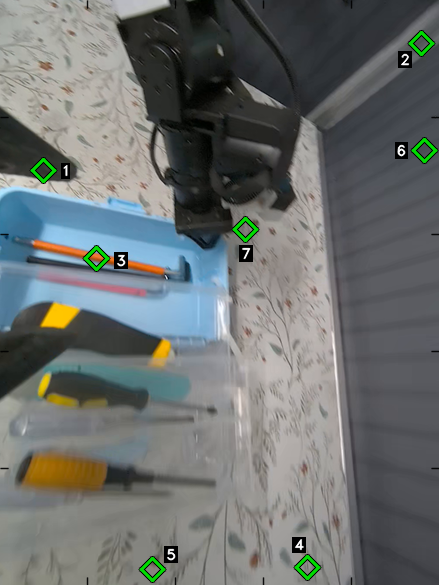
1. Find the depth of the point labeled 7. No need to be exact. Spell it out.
Five hundred fifty-two millimetres.
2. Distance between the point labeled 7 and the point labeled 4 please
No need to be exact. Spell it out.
Five hundred fifteen millimetres.
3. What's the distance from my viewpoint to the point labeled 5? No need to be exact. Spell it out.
Three hundred seventy-one millimetres.
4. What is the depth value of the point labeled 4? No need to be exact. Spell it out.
Four hundred sixty-five millimetres.
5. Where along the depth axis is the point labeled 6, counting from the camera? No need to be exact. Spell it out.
Five hundred forty-seven millimetres.
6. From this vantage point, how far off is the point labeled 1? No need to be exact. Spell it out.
Eighty-two millimetres.
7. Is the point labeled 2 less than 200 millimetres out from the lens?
No.
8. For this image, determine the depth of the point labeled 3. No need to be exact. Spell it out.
Three hundred ninety-two millimetres.
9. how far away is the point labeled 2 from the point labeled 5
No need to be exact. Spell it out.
One thousand two millimetres.
